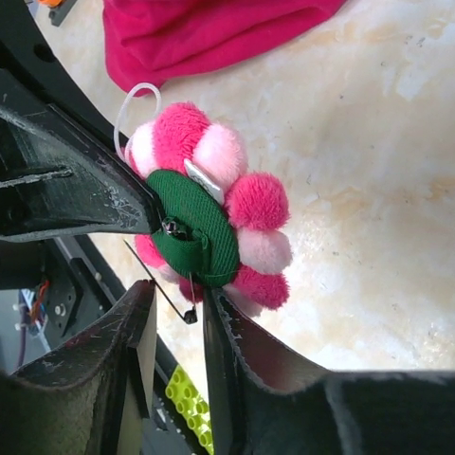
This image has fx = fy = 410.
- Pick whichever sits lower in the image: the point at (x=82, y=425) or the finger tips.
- the point at (x=82, y=425)
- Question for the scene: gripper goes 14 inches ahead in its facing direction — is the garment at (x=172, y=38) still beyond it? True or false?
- false
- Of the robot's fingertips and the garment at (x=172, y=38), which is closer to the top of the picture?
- the garment at (x=172, y=38)
